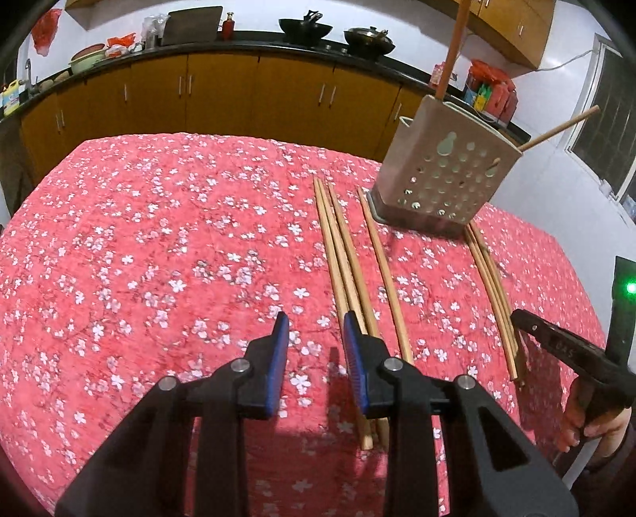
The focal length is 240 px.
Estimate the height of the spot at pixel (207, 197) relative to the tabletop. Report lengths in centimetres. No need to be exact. Roughly 0 centimeters.
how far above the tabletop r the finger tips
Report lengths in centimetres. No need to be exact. Roughly 3 centimeters.
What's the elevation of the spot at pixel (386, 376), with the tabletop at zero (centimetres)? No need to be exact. Roughly 7 centimeters.
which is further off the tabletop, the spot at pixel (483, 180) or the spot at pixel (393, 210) The spot at pixel (483, 180).
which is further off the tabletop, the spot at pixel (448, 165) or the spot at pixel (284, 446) The spot at pixel (448, 165).
